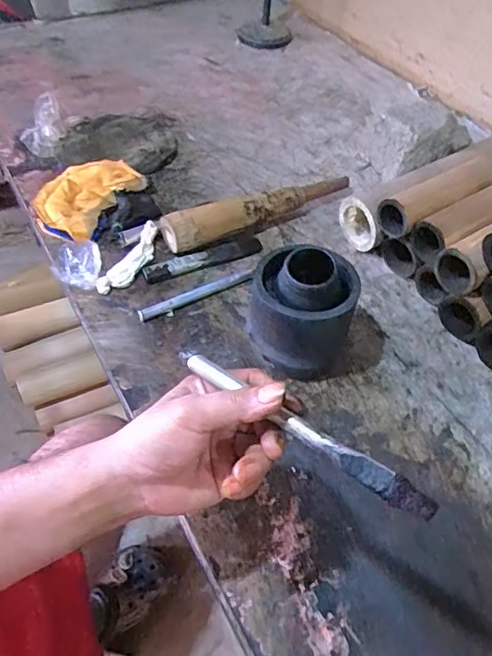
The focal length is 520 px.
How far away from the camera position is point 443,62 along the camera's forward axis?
975mm

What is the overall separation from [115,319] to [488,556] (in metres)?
0.441

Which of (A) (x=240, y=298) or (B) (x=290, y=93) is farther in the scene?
(B) (x=290, y=93)

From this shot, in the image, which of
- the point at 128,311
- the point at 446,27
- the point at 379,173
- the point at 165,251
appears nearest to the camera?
the point at 128,311

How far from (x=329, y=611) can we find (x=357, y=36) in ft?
3.598

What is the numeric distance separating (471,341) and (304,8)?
0.955 metres

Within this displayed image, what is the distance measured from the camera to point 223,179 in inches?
30.66

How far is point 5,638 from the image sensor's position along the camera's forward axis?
0.455 metres

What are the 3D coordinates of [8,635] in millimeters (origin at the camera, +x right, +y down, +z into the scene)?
(-207, 268, 457)

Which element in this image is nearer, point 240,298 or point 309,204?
point 240,298

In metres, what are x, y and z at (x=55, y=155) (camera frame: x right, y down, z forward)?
(-0.276, -0.251, 0.761)

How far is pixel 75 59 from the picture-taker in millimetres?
988

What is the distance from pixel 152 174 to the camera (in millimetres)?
767

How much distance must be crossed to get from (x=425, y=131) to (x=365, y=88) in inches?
12.53

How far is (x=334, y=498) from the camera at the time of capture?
47.9 centimetres

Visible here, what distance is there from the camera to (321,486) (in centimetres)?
48.6

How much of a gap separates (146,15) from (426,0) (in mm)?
572

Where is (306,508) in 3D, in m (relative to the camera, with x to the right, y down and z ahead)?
(0.055, 0.163, 0.474)

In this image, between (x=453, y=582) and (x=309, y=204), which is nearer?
(x=453, y=582)

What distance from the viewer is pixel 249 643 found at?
404mm

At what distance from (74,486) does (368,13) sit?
111.2cm

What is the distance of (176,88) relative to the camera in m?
0.938

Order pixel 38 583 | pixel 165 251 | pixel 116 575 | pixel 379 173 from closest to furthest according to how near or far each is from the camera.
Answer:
pixel 38 583 < pixel 165 251 < pixel 379 173 < pixel 116 575
